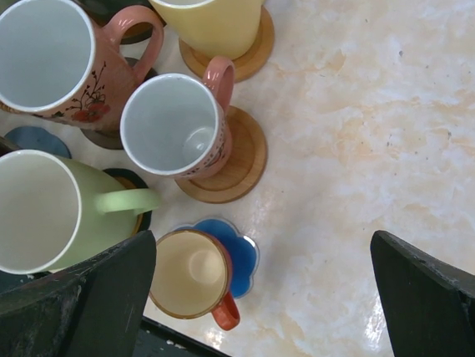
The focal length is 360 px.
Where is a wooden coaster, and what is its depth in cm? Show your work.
Pixel: (219, 189)
Endpoints: (202, 201), (258, 124)
Size in the image = √((258 - 202)² + (201 - 124)²) = 95 px
Real size ≈ 8.5 cm
Distance from the camera = focal length × real size / size in the image = 360 × 8.5 / 95 = 32.2 cm
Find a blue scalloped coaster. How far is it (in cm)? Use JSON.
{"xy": [241, 247], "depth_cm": 31.7}
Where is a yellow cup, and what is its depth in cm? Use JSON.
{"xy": [211, 12], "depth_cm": 23.8}
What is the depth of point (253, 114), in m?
0.331
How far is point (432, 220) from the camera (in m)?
0.304
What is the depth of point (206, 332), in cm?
31.5
